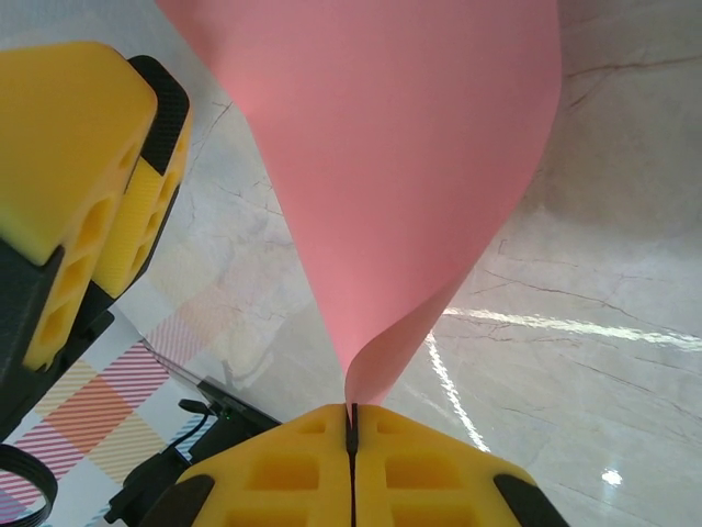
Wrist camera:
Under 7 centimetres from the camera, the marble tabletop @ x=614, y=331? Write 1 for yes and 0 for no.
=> 0
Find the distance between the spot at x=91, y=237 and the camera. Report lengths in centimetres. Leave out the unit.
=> 8.3
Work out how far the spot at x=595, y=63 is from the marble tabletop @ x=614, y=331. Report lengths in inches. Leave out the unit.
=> 2.4
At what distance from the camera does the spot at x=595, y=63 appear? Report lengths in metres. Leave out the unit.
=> 0.068
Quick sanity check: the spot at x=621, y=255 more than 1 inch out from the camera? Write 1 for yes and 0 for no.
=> 1
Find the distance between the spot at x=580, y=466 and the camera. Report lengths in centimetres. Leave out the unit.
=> 14.0
